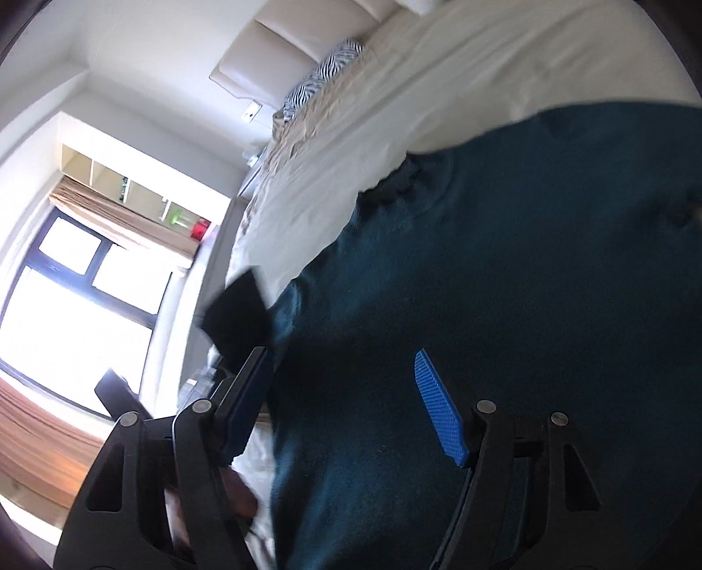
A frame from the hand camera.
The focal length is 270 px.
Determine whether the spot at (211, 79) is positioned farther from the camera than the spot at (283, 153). yes
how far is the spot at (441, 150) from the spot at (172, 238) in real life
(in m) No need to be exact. Around 2.6 m, point to point.
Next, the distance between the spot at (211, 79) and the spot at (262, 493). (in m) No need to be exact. It's about 2.2 m.
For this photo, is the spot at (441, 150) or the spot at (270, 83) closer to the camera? That would be the spot at (441, 150).
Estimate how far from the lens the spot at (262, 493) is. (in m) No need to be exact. About 0.3 m from the camera.
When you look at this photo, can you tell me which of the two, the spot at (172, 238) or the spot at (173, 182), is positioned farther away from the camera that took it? It would be the spot at (172, 238).
